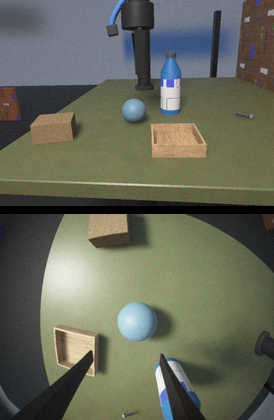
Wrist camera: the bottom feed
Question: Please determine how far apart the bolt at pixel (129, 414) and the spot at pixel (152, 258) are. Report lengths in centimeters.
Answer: 42.3 centimeters

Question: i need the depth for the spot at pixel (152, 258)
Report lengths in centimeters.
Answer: 20.9 centimeters

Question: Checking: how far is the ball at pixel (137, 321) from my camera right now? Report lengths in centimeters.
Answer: 16.4 centimeters

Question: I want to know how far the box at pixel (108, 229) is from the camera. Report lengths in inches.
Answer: 6.2 inches

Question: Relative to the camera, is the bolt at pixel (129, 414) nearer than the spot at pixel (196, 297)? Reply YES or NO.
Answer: NO

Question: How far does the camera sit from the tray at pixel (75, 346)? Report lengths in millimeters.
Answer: 242 millimeters

